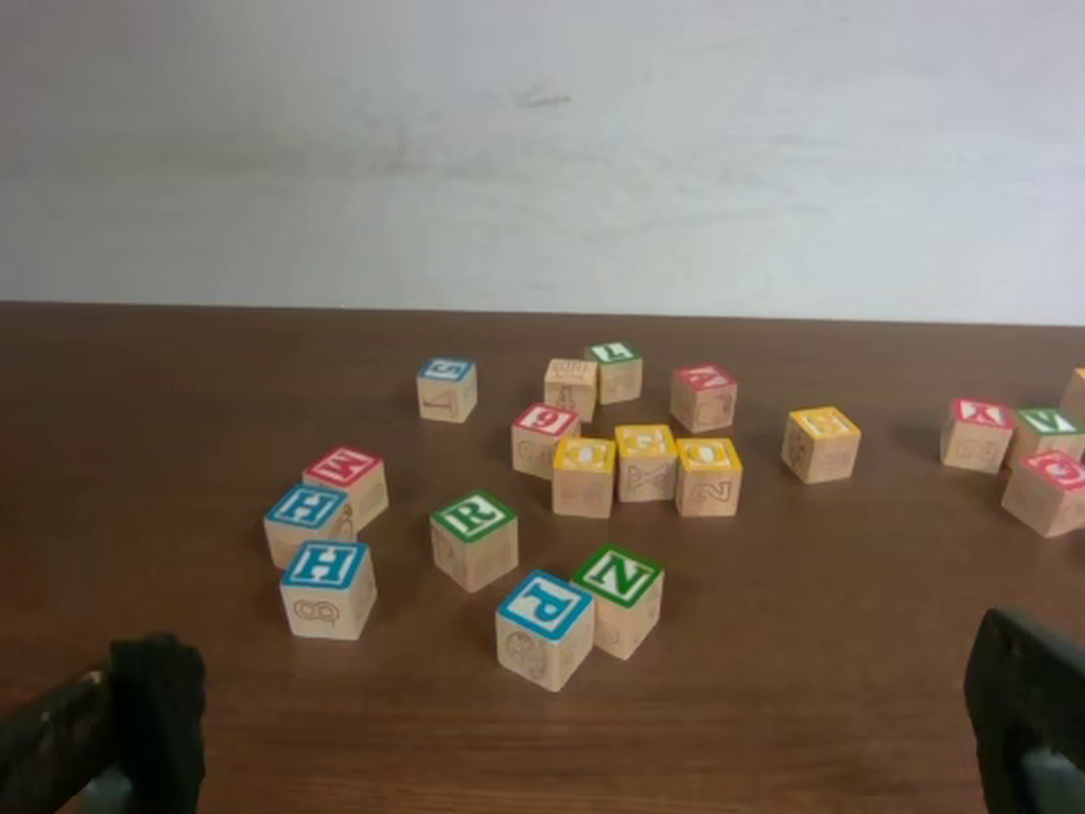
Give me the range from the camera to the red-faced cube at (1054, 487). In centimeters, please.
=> 36.7cm
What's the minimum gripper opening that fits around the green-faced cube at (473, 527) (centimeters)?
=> 4.4cm
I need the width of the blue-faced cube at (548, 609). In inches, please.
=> 1.6in
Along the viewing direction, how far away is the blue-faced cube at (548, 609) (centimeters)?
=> 29.2cm
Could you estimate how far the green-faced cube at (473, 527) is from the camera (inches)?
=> 13.1in
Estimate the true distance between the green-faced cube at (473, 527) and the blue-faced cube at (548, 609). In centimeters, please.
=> 6.0cm
